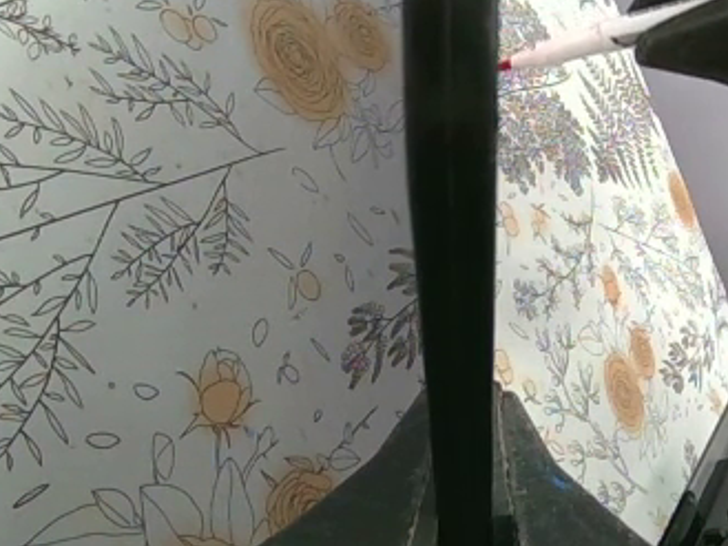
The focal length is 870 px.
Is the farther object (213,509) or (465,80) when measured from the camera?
(213,509)

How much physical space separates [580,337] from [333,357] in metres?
0.166

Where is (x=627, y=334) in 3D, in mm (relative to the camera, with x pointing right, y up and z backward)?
(130, -30, -417)

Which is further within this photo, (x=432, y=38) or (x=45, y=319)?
(x=45, y=319)

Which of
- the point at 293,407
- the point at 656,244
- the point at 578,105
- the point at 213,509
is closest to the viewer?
the point at 213,509

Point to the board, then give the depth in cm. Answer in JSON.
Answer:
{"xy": [452, 100], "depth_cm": 6.1}

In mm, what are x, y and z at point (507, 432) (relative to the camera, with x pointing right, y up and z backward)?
(20, -22, -118)

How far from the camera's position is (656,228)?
50.1 cm

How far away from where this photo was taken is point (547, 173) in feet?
1.316

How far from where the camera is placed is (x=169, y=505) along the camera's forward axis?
19.0 centimetres

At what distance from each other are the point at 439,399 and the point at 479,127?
2.7cm

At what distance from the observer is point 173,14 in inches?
9.47

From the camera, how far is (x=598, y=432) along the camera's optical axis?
14.17 inches

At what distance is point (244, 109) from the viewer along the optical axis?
250mm

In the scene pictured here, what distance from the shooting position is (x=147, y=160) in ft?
0.712

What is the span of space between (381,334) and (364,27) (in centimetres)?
11.6

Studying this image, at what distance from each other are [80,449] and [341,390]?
3.21 inches

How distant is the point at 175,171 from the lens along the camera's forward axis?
223mm
